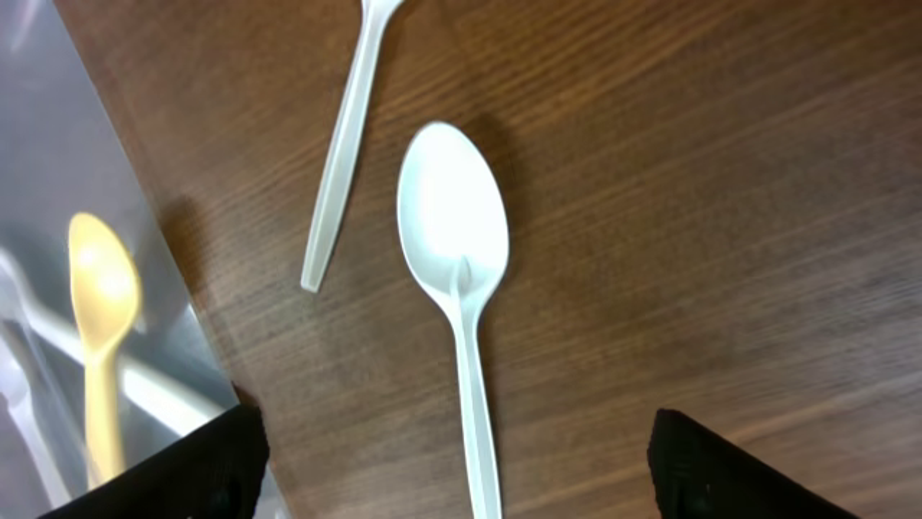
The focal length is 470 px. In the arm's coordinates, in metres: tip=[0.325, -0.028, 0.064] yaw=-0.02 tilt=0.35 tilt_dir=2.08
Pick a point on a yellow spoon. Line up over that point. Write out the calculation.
Yellow spoon: at (104, 271)
Going straight down, the gripper lands at: (495, 328)
Offset right in the picture ≈ -0.151 m
Offset up in the picture ≈ 0.017 m
Picture right, in the arm's axes = (cos(yaw), sin(yaw)) = (cos(-0.02), sin(-0.02)) = (1.000, -0.020)
Picture up, in the arm's axes = (-sin(yaw), cos(yaw)) = (0.020, 1.000)
Move = offset right × picture right + offset up × picture up = -0.151 × (1.000, -0.020) + 0.017 × (0.020, 1.000) = (-0.151, 0.020) m
Target = tip + move = (0.325, -0.028) + (-0.151, 0.020) = (0.174, -0.008) m
Length of the move = √((-0.151)² + 0.020²) = 0.152 m
Already lined up (within 0.02 m)? 0.152 ≥ 0.02, so no
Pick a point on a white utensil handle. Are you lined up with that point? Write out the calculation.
White utensil handle: at (471, 389)
Going straight down, the gripper lands at: (495, 328)
Offset right in the picture ≈ -0.009 m
Offset up in the picture ≈ -0.024 m
Picture right, in the arm's axes = (cos(yaw), sin(yaw)) = (cos(-0.02), sin(-0.02)) = (1.000, -0.020)
Picture up, in the arm's axes = (-sin(yaw), cos(yaw)) = (0.020, 1.000)
Move = offset right × picture right + offset up × picture up = -0.009 × (1.000, -0.020) + (-0.024) × (0.020, 1.000) = (-0.009, -0.024) m
Target = tip + move = (0.325, -0.028) + (-0.009, -0.024) = (0.316, -0.052) m
Length of the move = √((-0.009)² + (-0.024)²) = 0.026 m
Lined up (within 0.02 m)? 0.026 ≥ 0.02, so no
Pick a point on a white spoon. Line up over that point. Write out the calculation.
White spoon: at (453, 225)
Going straight down, the gripper lands at: (495, 328)
Offset right in the picture ≈ -0.015 m
Offset up in the picture ≈ 0.037 m
Picture right, in the arm's axes = (cos(yaw), sin(yaw)) = (cos(-0.02), sin(-0.02)) = (1.000, -0.020)
Picture up, in the arm's axes = (-sin(yaw), cos(yaw)) = (0.020, 1.000)
Move = offset right × picture right + offset up × picture up = -0.015 × (1.000, -0.020) + 0.037 × (0.020, 1.000) = (-0.014, 0.037) m
Target = tip + move = (0.325, -0.028) + (-0.014, 0.037) = (0.311, 0.009) m
Length of the move = √((-0.014)² + 0.037²) = 0.040 m
Already lined up (within 0.02 m)? 0.040 ≥ 0.02, so no
